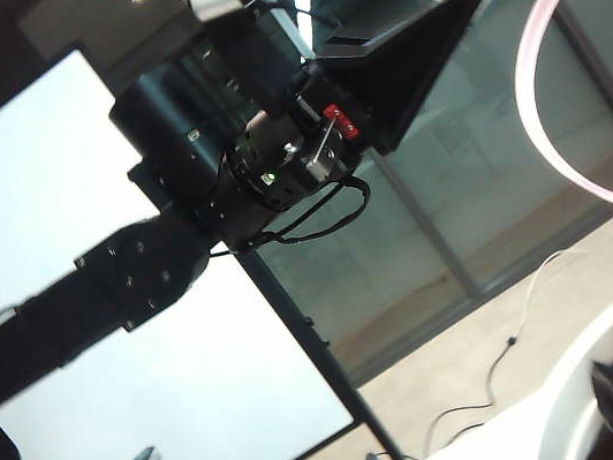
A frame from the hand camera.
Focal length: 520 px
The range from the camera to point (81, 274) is 13.6 in.
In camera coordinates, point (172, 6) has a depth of 120.3 in.
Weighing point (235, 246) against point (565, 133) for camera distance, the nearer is point (235, 246).
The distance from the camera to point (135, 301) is 13.3 in.
